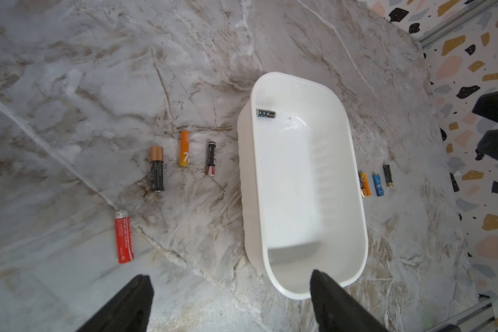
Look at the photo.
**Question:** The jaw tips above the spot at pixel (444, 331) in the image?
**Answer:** Yes.

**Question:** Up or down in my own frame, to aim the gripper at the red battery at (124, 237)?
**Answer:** To aim directly at the red battery at (124, 237), the end effector must shift, in its own frame, down.

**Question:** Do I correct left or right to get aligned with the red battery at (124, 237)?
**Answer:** I'd say left.

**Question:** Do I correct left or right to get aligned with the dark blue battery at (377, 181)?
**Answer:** I'd say right.

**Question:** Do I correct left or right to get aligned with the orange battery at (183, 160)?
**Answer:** I'd say left.

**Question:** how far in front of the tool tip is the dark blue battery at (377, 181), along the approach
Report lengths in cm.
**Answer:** Approx. 27.2 cm.

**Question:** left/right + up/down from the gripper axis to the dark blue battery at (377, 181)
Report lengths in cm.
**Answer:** Move the gripper 28.8 cm right and 9.7 cm down.

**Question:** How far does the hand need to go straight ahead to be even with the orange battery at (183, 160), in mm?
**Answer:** 153 mm ahead.

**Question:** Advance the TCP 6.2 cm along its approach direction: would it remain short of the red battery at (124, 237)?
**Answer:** yes

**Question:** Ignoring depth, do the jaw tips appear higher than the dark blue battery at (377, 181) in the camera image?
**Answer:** No.

